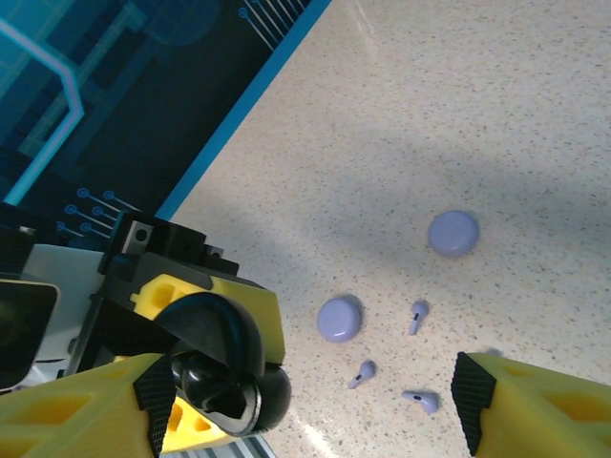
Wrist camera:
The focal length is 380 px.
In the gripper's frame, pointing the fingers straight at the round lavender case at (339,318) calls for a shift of 0.033 m right and 0.190 m down.
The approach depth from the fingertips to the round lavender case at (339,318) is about 0.254 m.
